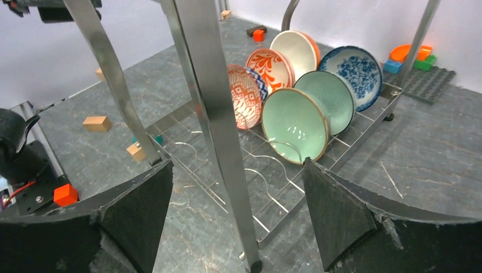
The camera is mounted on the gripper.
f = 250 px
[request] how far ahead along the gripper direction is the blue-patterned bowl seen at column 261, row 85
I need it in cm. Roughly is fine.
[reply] 24 cm
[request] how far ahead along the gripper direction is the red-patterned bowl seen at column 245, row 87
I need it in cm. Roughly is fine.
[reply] 29 cm
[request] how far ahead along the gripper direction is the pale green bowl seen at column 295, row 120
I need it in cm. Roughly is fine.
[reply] 18 cm
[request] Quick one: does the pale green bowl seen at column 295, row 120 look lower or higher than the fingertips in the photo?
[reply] Higher
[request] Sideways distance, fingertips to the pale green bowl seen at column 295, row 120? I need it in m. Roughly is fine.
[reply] Right: 0.09 m
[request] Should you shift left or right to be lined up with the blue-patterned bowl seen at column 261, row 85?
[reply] Right
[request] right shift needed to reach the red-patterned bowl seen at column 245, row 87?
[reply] Yep
